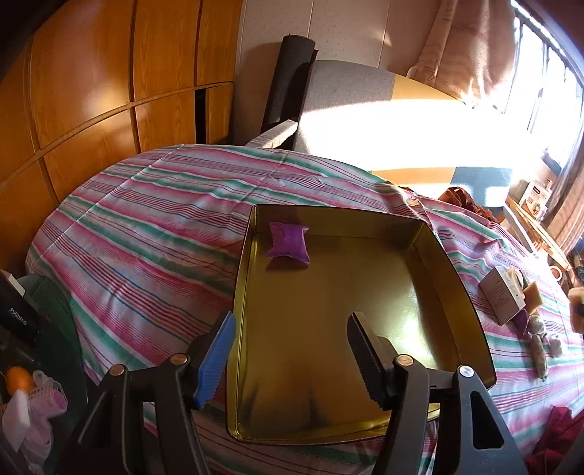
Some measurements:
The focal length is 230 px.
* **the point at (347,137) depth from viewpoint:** 87 centimetres
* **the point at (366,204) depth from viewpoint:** 42 centimetres
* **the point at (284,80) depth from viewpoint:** 84 centimetres
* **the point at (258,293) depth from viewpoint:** 26 centimetres
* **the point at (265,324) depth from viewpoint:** 23 centimetres
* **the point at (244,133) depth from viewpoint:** 122 centimetres
